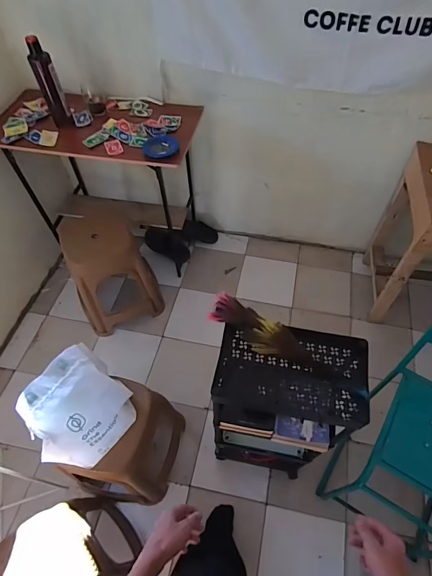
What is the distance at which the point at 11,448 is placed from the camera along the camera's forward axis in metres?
1.45

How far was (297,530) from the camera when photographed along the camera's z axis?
120.9 cm

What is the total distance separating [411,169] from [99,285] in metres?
1.37

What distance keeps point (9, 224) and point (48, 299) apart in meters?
0.40

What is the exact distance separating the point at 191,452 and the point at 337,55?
156.5cm

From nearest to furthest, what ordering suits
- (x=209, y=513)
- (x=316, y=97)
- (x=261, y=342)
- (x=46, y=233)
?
(x=261, y=342), (x=209, y=513), (x=316, y=97), (x=46, y=233)

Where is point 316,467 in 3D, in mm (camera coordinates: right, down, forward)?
(385, 690, 1300)

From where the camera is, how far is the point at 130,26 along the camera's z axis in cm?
132.6

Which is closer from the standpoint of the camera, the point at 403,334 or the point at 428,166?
the point at 428,166

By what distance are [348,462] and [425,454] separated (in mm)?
402

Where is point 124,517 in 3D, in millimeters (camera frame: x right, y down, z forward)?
(-319, 808, 1223)

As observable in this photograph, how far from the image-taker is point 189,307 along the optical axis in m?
1.72

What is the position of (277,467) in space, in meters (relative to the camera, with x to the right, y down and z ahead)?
(0.237, 0.687, 1.305)

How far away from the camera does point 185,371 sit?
1.59 m

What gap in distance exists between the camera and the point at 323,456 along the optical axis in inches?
51.76

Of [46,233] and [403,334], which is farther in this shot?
[46,233]

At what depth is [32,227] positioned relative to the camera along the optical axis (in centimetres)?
175.1

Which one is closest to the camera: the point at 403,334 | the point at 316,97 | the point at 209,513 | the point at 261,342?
the point at 261,342

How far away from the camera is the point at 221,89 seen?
1.43m

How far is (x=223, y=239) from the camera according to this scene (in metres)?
2.01

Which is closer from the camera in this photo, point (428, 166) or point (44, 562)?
point (44, 562)

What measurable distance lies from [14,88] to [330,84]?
1283 mm

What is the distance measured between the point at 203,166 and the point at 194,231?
0.38m
